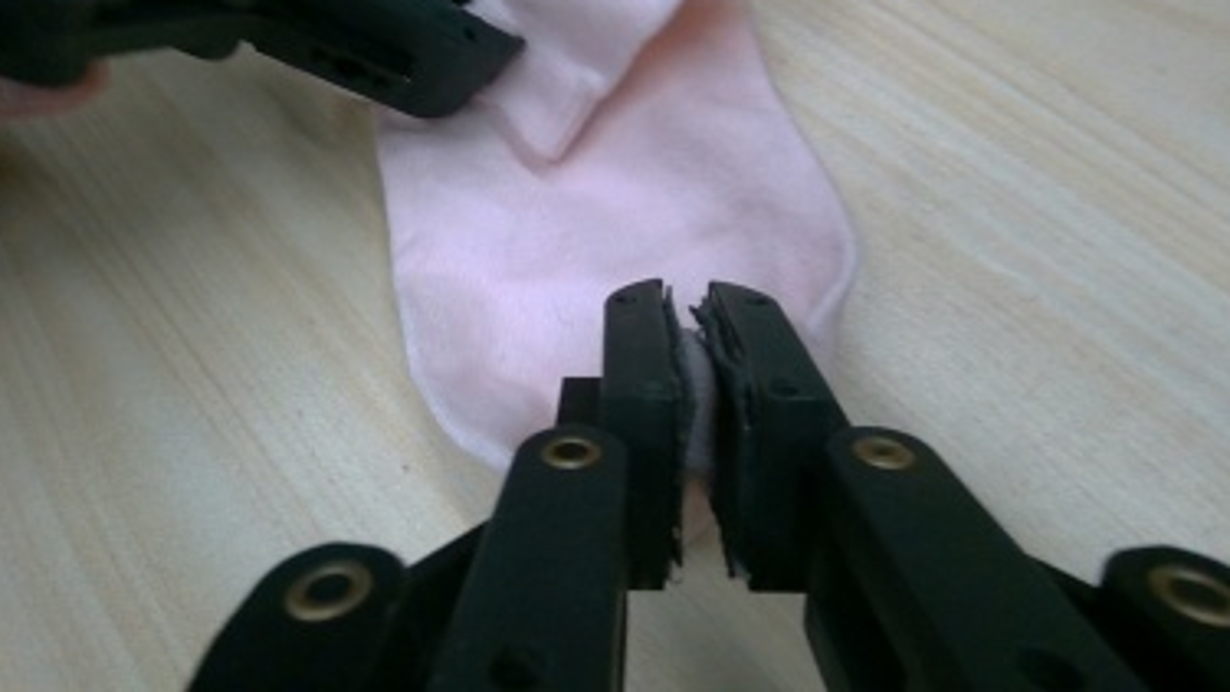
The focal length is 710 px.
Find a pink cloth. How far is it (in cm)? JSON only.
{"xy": [624, 172], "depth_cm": 12.2}
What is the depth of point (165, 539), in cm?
12.2
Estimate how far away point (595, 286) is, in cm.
11.2
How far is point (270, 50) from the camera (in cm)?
11.3
